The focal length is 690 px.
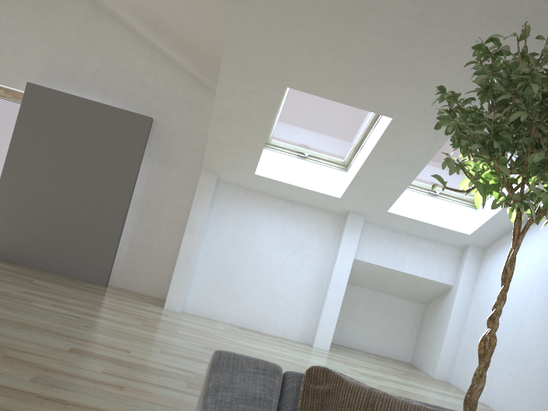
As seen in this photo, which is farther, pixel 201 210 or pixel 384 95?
pixel 201 210

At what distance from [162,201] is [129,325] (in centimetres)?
319

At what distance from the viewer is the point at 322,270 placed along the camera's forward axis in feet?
27.9

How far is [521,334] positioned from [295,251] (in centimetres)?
282

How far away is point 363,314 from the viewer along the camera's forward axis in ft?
30.8

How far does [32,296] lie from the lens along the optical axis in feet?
21.0

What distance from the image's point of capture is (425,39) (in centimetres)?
546

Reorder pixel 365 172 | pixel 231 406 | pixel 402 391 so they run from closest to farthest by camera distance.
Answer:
pixel 231 406 → pixel 402 391 → pixel 365 172

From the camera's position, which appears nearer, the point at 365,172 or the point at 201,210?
the point at 365,172

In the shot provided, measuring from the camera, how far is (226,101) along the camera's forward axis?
6859 millimetres

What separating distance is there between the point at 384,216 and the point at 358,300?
5.10ft

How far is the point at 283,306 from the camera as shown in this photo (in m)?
8.45

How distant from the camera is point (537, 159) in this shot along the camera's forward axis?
2.16 m

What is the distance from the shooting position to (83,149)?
8.85 m

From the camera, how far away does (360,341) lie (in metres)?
9.36

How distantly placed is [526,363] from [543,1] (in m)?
3.57

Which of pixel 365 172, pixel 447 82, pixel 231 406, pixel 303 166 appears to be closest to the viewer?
pixel 231 406

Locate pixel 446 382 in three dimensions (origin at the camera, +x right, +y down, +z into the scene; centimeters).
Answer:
(211, 217, 833)

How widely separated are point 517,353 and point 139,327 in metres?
3.80

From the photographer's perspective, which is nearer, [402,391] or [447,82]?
[447,82]

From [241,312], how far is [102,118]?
303 cm

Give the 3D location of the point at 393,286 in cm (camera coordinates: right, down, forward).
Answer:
(159, 107, 910)

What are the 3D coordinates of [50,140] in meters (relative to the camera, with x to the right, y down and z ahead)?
(-2.81, -0.81, 8.82)
